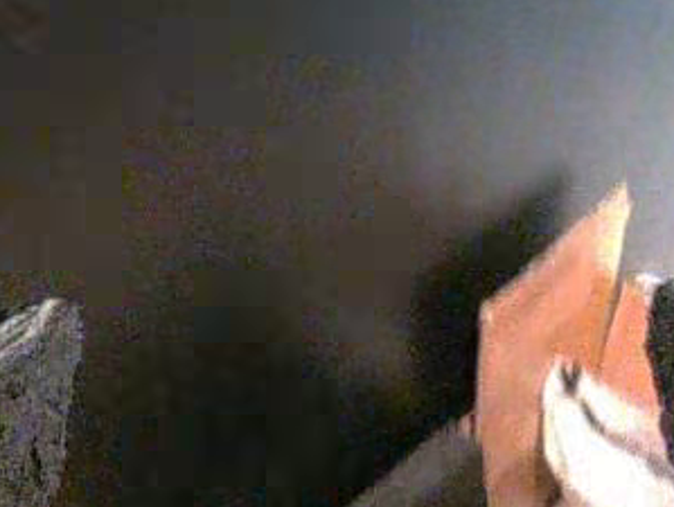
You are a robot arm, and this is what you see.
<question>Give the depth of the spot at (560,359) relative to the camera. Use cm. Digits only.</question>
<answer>56.6</answer>
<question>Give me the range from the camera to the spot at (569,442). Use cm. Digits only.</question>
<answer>55.6</answer>
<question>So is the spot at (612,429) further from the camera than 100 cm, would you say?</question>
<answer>no</answer>
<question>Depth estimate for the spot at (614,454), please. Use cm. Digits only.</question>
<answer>54.3</answer>
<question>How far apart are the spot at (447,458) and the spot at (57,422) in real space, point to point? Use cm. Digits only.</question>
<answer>41.8</answer>
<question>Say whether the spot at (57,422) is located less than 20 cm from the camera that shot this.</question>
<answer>yes</answer>
